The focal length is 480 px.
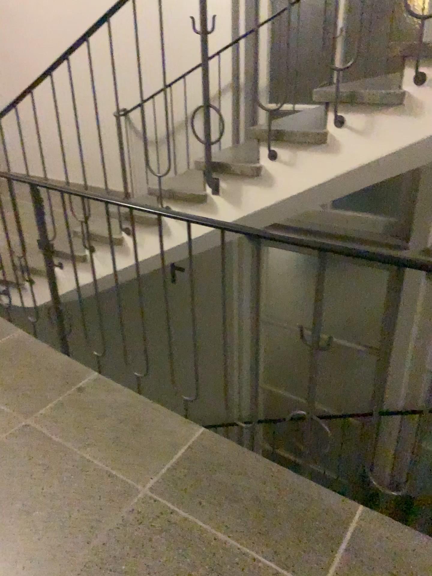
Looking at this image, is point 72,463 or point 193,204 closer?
point 72,463

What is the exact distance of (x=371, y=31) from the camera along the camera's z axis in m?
3.26

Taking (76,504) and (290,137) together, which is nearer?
(76,504)

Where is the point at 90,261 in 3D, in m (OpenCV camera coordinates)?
(-0.62, -0.10, 2.37)

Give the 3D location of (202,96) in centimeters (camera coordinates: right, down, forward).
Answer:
(-6, -92, 239)

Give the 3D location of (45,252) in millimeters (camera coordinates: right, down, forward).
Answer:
(-839, -147, 2371)

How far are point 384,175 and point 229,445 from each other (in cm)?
135

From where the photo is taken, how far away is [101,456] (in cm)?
187

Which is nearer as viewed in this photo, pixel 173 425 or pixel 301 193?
pixel 173 425

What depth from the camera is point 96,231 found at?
9.20ft

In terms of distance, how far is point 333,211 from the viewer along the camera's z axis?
4191mm

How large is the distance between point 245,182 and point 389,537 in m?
1.55

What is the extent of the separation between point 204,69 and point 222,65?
3.87 feet

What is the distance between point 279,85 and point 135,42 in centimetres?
134

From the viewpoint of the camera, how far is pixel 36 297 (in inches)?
113

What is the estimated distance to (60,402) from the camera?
7.10 feet

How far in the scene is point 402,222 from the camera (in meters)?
3.89

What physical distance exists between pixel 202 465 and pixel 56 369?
97cm

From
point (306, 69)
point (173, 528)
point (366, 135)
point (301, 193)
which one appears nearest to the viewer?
point (173, 528)

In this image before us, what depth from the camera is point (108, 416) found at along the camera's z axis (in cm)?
208

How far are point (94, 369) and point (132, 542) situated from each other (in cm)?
99

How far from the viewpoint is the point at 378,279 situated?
168 inches

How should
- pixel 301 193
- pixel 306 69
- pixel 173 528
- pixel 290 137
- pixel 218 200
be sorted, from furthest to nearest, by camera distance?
1. pixel 306 69
2. pixel 218 200
3. pixel 301 193
4. pixel 290 137
5. pixel 173 528
